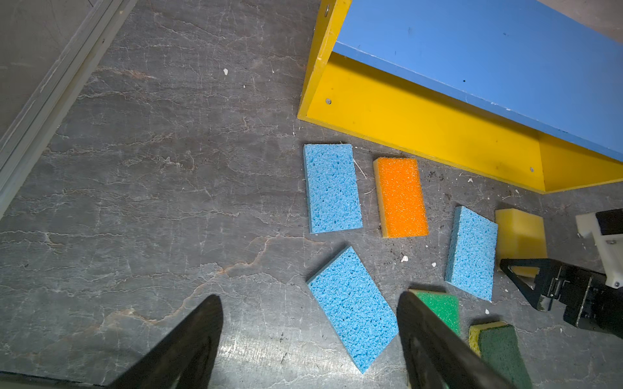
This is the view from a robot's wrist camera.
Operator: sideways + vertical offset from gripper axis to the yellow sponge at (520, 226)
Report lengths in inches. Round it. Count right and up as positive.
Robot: (14, -5)
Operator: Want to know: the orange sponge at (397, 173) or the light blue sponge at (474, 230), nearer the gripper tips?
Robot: orange sponge
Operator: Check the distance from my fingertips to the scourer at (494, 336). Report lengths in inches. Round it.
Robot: 15
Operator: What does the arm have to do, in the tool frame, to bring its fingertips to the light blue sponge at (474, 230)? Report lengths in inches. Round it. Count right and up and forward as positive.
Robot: (11, -5, 9)
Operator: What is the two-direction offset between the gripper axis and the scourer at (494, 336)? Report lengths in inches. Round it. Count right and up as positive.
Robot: (10, -9)
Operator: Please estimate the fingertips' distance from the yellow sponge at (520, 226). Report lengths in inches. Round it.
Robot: 18
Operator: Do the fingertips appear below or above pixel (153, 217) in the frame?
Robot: below
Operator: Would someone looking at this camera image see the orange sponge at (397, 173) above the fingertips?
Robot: yes
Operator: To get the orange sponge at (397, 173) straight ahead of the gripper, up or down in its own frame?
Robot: down
